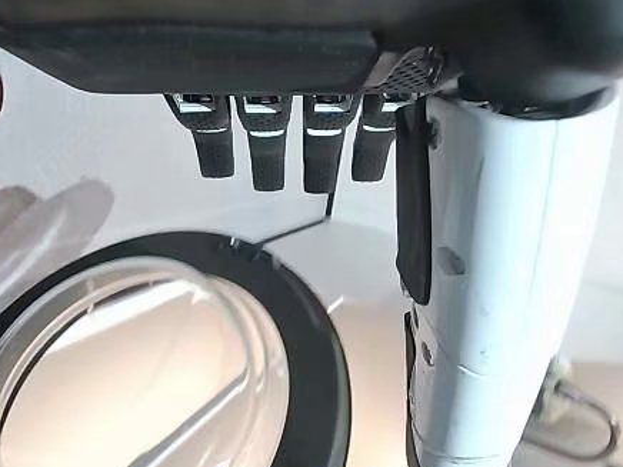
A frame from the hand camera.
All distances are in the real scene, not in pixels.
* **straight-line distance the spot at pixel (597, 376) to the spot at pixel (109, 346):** 1362 millimetres
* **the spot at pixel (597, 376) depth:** 1347 millimetres
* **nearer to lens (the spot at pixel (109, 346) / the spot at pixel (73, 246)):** The spot at pixel (109, 346)
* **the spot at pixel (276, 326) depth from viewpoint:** 472 millimetres
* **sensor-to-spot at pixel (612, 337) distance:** 1344 millimetres
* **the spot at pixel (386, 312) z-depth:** 1009 millimetres
